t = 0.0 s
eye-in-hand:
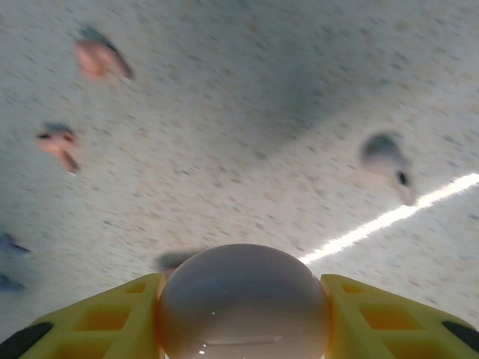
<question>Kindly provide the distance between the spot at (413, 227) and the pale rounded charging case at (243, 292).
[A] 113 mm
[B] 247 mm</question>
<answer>A</answer>
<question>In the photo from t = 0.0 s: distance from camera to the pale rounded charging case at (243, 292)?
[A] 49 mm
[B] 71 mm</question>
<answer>B</answer>
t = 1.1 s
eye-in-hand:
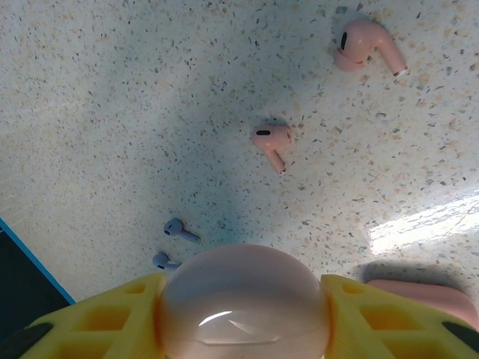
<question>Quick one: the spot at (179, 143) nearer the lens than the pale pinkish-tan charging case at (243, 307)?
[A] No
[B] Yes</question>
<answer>A</answer>
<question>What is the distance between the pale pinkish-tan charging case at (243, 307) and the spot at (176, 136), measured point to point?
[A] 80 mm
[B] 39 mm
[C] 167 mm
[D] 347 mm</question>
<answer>C</answer>
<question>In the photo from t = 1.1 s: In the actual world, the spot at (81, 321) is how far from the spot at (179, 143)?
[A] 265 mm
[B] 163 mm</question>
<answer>B</answer>
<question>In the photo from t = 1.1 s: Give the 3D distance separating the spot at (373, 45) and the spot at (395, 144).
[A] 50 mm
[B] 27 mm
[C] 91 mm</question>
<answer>A</answer>
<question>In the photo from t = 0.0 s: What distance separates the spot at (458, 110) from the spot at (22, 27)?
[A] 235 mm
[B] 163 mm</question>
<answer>A</answer>
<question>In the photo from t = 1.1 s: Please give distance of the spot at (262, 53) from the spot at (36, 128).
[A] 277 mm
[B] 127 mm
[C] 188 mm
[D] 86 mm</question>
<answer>A</answer>
